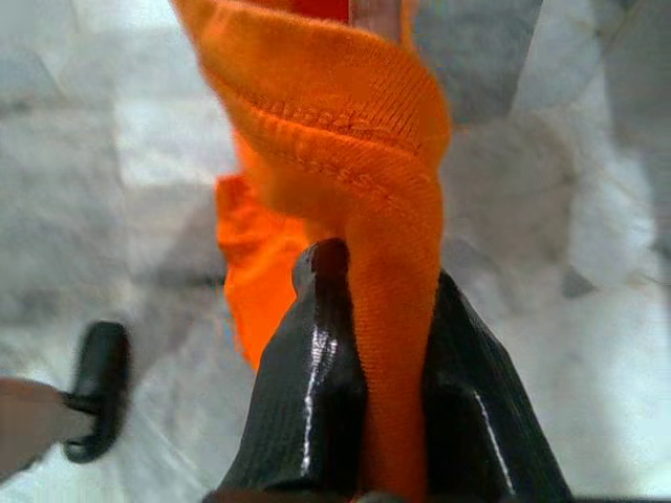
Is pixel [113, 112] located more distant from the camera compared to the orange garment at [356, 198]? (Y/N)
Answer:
Y
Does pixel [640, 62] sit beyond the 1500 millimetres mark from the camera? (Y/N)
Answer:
N
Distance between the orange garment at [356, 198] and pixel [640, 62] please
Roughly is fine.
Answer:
97 centimetres
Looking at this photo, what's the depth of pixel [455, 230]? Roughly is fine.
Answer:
69 centimetres
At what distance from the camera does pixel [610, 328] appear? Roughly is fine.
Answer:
69 centimetres
